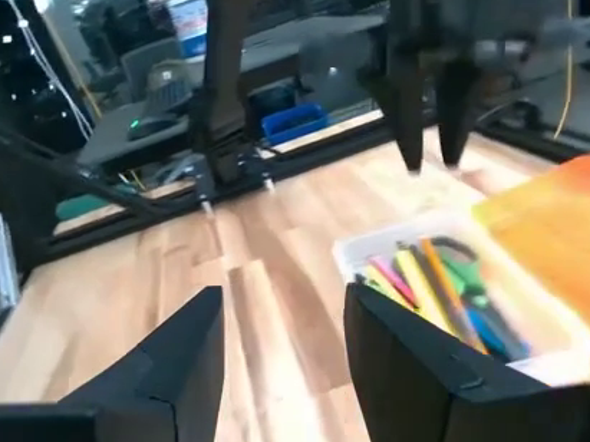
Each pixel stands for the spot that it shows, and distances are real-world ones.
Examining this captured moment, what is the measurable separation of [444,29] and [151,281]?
437 mm

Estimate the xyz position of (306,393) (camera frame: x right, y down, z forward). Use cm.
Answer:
(0.8, 13.5, 36.5)

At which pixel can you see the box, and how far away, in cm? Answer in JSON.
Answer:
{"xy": [362, 260], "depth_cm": 48.8}

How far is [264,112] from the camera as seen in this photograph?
11.324 feet

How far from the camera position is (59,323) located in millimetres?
550

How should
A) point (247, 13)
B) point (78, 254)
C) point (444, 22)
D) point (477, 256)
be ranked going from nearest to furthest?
point (444, 22) < point (477, 256) < point (247, 13) < point (78, 254)

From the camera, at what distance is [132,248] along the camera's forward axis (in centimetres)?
68.4

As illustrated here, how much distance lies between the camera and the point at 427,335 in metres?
0.080

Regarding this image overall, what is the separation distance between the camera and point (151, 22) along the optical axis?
3.294 meters

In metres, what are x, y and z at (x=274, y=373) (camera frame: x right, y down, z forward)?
(-0.018, 0.129, 0.392)

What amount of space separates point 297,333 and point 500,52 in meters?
0.273

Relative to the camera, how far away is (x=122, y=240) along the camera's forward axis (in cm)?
72.2

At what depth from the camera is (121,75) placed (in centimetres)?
338.7

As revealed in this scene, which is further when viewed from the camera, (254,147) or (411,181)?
(254,147)

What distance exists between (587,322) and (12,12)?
379.8cm

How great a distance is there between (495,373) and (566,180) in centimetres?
47.6

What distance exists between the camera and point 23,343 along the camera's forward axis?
53.1 centimetres
